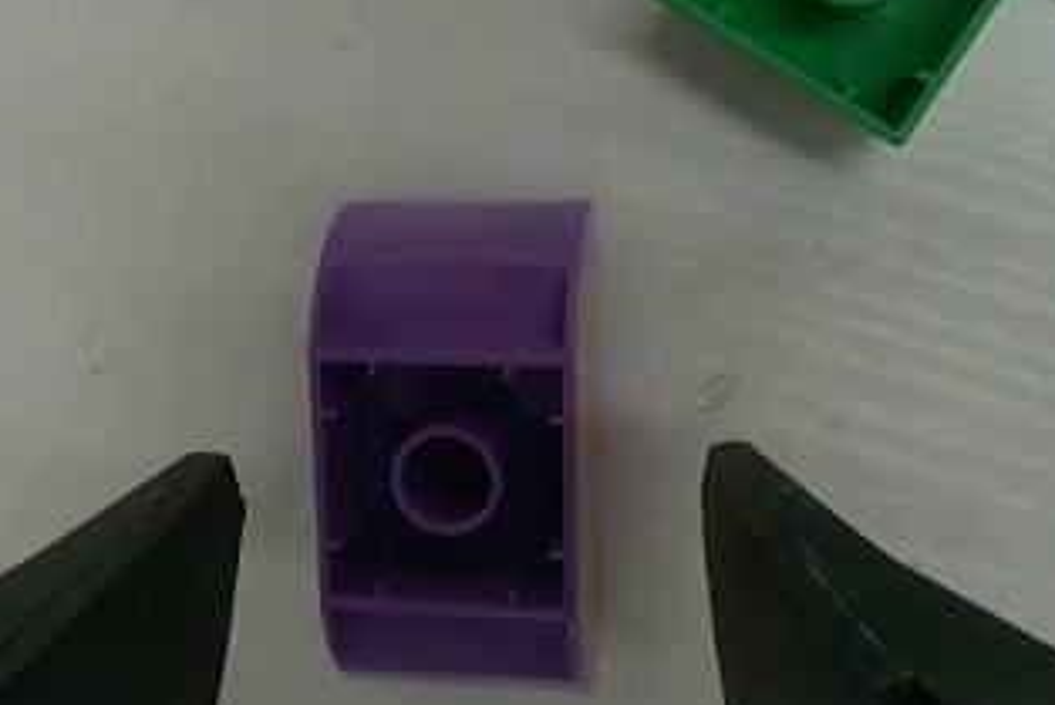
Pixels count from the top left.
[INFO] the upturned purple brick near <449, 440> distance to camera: 15.9 centimetres
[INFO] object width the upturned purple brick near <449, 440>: 3.1 centimetres
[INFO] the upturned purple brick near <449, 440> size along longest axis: 5.7 centimetres
